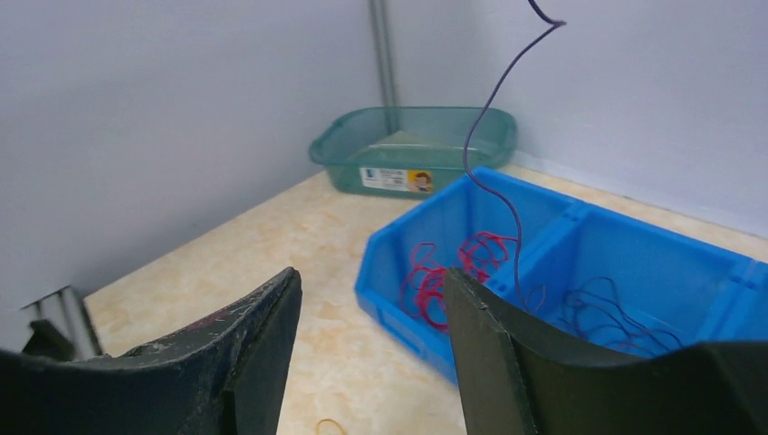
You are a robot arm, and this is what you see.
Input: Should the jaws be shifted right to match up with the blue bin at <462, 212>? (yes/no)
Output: Yes
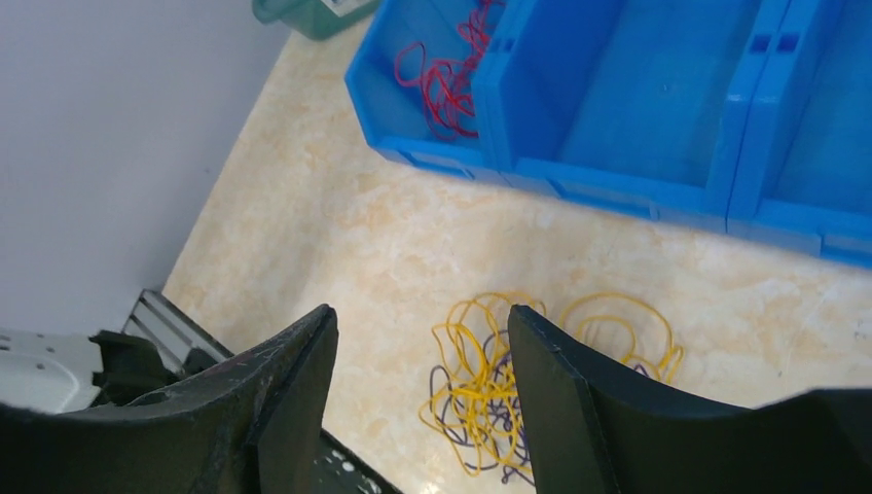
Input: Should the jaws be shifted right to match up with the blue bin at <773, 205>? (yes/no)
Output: Yes
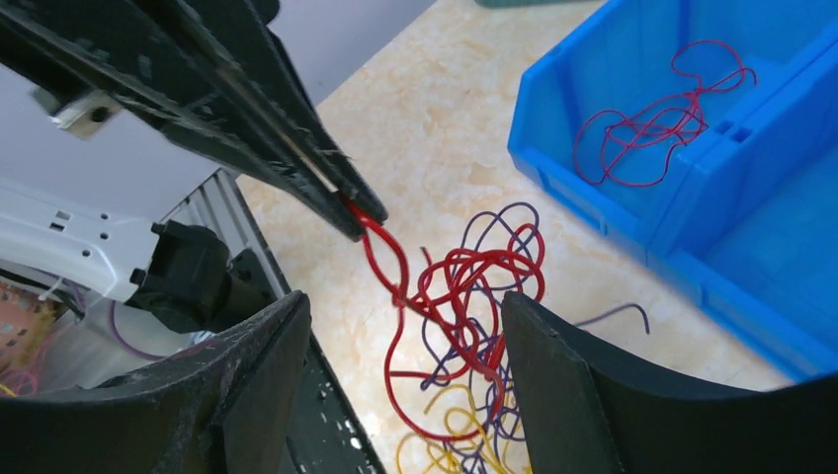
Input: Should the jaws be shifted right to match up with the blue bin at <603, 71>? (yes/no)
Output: Yes
